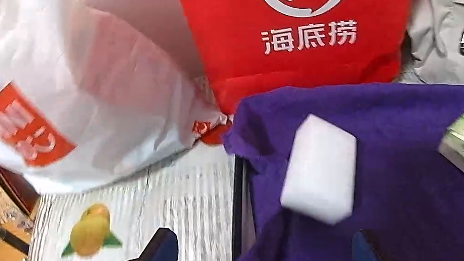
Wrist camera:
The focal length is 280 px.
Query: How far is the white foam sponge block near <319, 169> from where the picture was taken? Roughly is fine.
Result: Along the camera's viewing axis, the white foam sponge block near <319, 169> is 22cm out.
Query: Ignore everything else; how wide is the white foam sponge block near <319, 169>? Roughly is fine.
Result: Side to side, the width of the white foam sponge block near <319, 169> is about 6cm.
